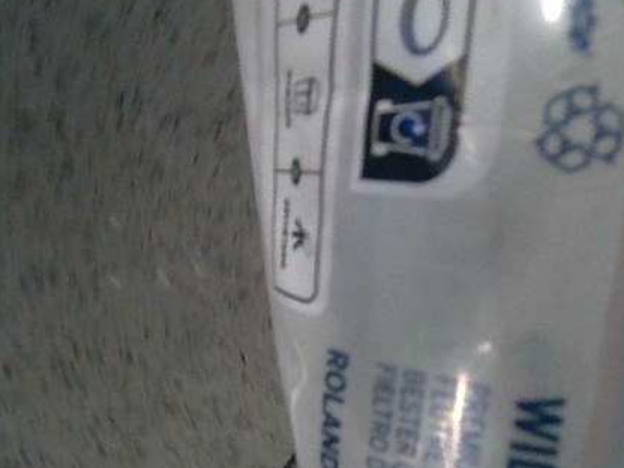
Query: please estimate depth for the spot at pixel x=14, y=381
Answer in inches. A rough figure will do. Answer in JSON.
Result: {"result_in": 6}
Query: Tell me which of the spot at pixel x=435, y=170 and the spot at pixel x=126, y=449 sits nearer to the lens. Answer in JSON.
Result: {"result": "spot at pixel x=435, y=170"}
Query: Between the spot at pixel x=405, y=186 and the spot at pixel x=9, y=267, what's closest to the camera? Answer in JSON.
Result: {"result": "spot at pixel x=405, y=186"}
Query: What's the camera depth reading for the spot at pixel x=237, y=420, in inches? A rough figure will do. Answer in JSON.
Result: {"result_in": 7}
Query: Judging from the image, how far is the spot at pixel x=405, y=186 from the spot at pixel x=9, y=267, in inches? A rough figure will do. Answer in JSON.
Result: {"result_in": 5}
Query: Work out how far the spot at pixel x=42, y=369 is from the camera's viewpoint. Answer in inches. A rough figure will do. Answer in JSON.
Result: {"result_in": 6}
